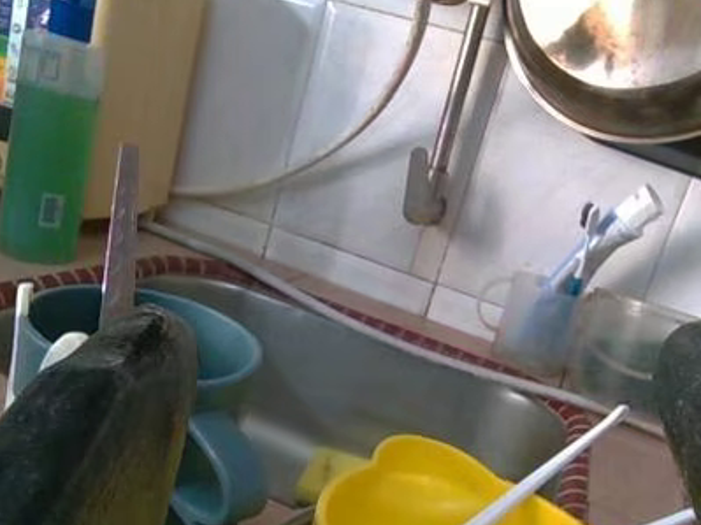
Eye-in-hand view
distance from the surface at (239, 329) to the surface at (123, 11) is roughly 45.1 cm
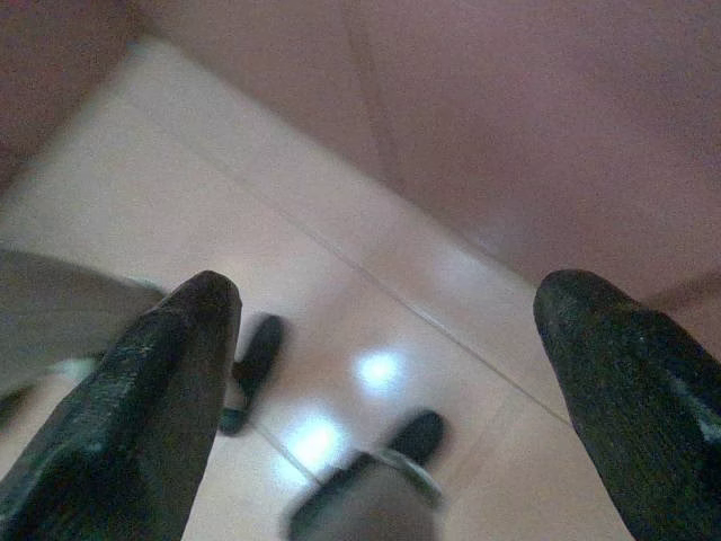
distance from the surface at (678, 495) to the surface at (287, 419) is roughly 69.6 cm
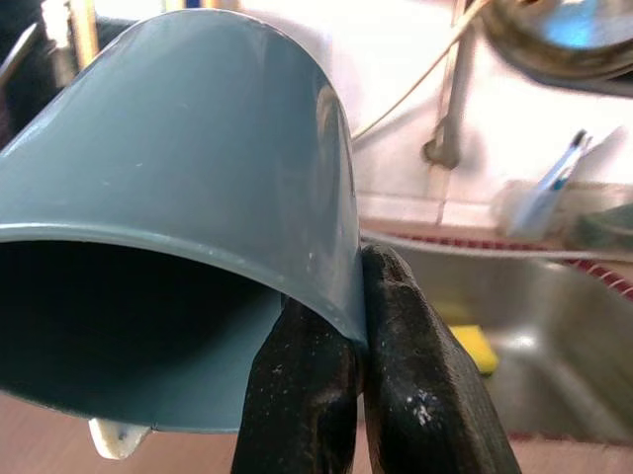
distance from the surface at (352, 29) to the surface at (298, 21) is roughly 7.3 cm
